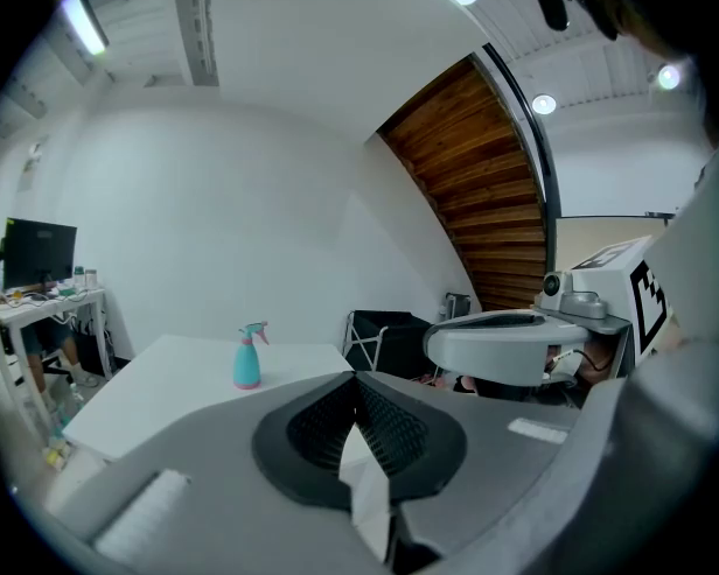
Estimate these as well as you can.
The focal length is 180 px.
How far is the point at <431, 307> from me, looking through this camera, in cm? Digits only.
222.8
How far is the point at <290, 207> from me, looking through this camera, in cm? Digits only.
129.7
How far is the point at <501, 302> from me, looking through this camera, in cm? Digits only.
251.8
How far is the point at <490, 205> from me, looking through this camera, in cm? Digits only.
154.5
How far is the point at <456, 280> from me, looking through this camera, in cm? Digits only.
246.6
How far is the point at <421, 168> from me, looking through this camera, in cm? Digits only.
167.9
